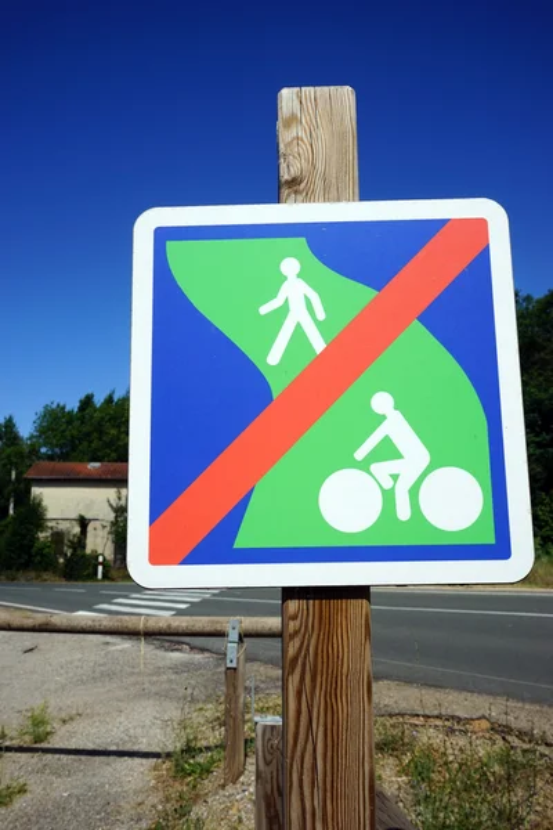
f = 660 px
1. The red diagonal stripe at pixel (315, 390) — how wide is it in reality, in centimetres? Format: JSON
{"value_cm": 5.8}
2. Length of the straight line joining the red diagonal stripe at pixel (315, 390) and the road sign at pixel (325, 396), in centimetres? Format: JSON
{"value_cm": 1.5}
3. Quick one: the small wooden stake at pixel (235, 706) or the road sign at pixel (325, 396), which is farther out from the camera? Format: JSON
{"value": "small wooden stake"}
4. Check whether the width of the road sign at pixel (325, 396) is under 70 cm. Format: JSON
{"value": true}
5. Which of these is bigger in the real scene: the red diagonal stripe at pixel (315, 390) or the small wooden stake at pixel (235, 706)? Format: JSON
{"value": "red diagonal stripe"}
